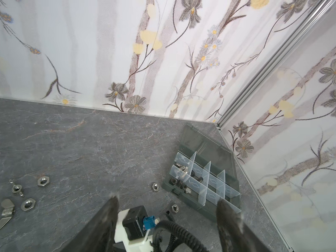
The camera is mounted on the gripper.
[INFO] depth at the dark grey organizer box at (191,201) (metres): 0.467
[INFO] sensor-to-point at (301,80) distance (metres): 0.622
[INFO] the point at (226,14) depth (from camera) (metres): 0.522
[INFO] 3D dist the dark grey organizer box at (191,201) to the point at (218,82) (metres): 0.566
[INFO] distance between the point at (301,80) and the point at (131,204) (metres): 0.832
